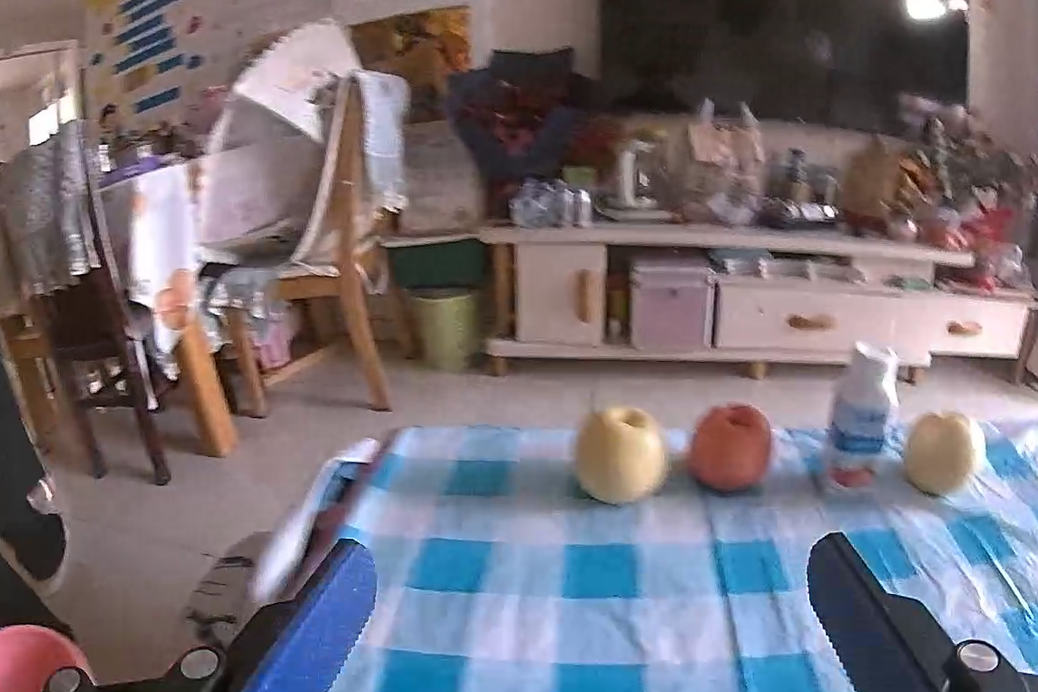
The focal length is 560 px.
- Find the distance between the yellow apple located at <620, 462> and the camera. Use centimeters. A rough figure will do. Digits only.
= 43
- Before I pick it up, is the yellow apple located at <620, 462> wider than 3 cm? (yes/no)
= Yes
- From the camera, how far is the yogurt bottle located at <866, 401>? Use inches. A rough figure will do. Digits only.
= 16
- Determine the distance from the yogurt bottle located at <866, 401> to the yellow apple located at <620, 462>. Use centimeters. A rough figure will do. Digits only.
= 21
